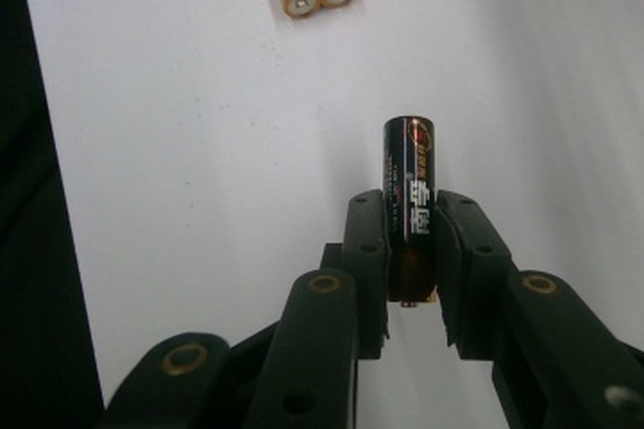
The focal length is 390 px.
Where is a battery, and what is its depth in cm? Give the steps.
Pixel: (408, 129)
Edge pixels: (408, 117), (408, 306)
Size in the image = 306 - 117 = 189 px
Actual size ≈ 4.9 cm
Depth = focal length · actual size / size in the image = 390 · 4.9 / 189 = 10.1 cm
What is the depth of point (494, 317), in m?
0.078
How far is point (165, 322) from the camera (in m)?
0.130
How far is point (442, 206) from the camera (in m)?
0.099
